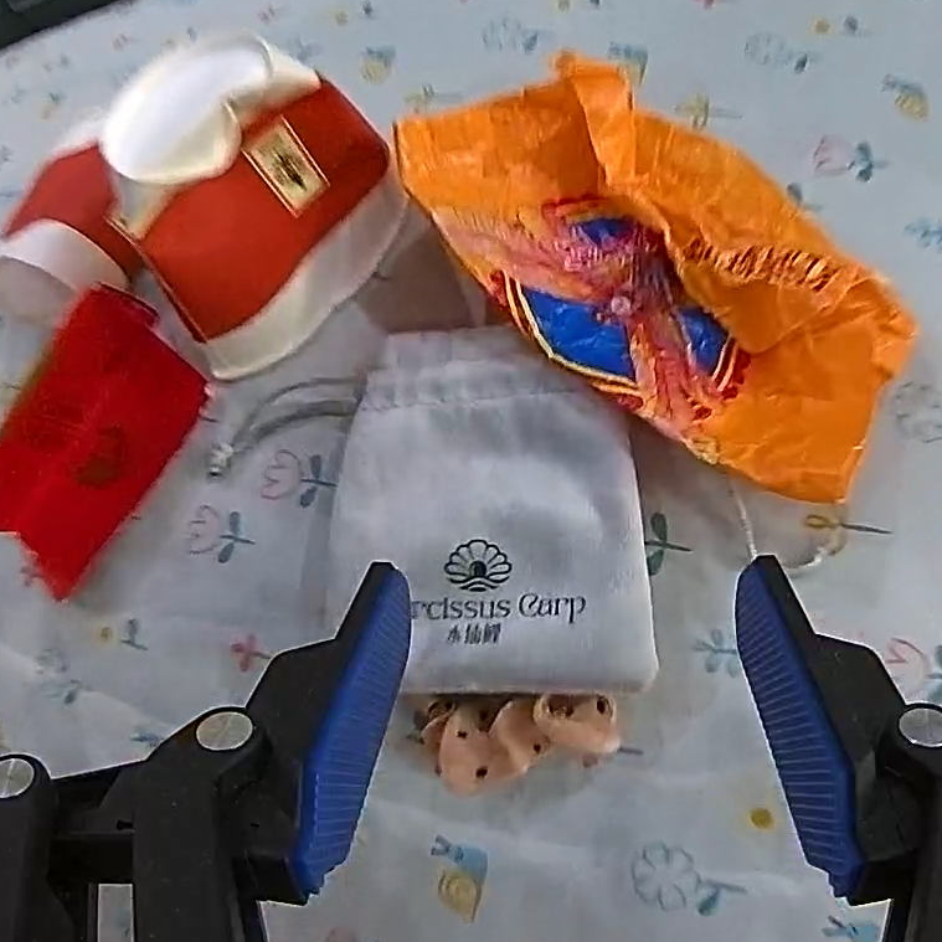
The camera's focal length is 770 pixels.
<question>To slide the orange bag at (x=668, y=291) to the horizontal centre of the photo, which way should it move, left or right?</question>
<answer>left</answer>
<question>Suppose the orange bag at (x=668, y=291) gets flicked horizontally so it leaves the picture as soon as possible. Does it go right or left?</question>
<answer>right</answer>
